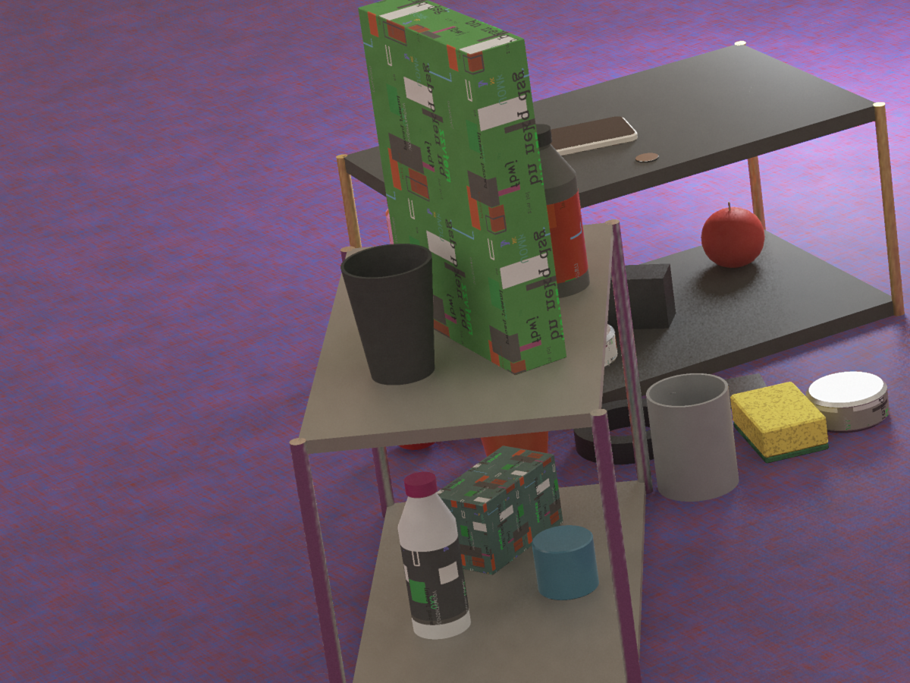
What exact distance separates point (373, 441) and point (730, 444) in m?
0.588

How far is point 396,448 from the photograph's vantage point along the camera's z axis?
3766 millimetres

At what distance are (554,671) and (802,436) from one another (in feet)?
1.669

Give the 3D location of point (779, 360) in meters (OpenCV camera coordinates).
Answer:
(0.355, 0.020, 3.848)

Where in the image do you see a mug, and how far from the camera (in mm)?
(692,437), 3518 mm

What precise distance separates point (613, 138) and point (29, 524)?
2.471 feet

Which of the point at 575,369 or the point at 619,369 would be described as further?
the point at 619,369

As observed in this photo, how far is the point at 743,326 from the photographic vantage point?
12.804 feet

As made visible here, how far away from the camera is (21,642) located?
11.340 ft

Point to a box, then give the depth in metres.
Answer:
(466,175), 3.111 metres

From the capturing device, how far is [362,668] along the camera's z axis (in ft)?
10.755

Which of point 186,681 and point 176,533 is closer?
point 186,681

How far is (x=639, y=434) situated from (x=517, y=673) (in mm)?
407

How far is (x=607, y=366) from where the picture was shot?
3.843 metres

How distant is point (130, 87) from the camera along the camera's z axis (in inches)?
199.98

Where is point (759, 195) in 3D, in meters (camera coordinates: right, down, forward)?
(0.360, -0.172, 4.156)

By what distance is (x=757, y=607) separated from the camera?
331.3cm

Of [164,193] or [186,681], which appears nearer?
[186,681]

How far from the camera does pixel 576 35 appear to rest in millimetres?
5023
